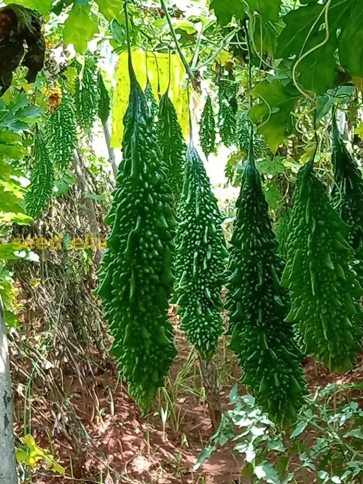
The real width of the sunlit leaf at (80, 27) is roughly 5 cm.
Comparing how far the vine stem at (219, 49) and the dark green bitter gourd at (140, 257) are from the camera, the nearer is the dark green bitter gourd.
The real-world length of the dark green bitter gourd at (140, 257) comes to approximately 25 cm.
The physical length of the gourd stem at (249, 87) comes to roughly 11 cm.
